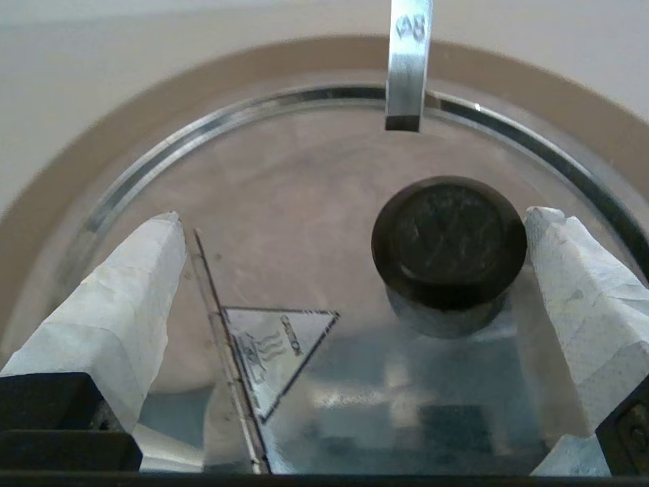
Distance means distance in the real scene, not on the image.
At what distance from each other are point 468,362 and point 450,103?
0.390 ft

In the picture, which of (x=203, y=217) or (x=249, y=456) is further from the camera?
(x=203, y=217)

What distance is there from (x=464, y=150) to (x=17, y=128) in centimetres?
21.2

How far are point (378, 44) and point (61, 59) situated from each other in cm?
17.0

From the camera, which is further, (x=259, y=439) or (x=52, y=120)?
(x=52, y=120)

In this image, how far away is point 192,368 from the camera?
0.153 metres

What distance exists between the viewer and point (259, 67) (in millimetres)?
218

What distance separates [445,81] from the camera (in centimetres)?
20.9

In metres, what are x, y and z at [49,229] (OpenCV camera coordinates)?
(-0.113, -0.006, 0.177)

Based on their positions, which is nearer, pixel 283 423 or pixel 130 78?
pixel 283 423

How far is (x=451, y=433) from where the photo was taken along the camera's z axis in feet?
0.465

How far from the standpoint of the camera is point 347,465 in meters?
0.137

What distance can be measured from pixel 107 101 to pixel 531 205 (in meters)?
0.205

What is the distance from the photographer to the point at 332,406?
0.479 ft

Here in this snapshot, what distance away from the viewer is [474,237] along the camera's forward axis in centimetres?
14.1

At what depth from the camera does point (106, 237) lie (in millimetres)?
179

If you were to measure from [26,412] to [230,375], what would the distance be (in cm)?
8.8

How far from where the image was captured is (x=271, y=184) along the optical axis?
0.191m

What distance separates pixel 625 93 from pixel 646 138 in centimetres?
3.1

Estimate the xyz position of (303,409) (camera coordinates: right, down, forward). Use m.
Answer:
(-0.007, 0.055, 0.146)

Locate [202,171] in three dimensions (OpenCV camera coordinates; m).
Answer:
(-0.054, -0.032, 0.194)
